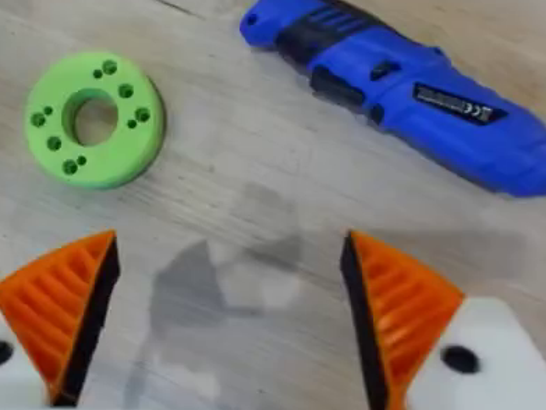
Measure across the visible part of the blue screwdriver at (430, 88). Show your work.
Real span ≈ 4.9 cm
Edges: (401, 140), (447, 59)
Apparent span = sqrt((447 - 401)^2 + (140 - 59)^2) = 93 px
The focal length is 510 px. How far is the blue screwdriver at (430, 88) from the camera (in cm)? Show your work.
Depth = focal length * real span / apparent span = 510 * 4.9 / 93 = 26.9 cm
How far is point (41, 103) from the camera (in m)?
0.33
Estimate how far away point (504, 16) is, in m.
0.32
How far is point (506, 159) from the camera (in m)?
0.26
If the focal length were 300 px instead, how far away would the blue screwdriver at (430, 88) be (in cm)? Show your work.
Depth = focal length * real span / apparent span = 300 * 4.9 / 93 = 15.8 cm
